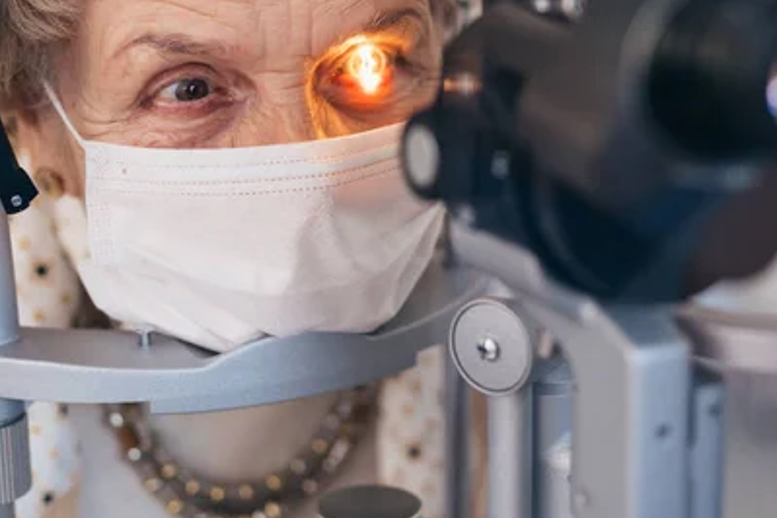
Could you estimate how far the white face mask is from the camera? Tell me briefly. In this image, the depth of the white face mask is roughly 30.7 in.
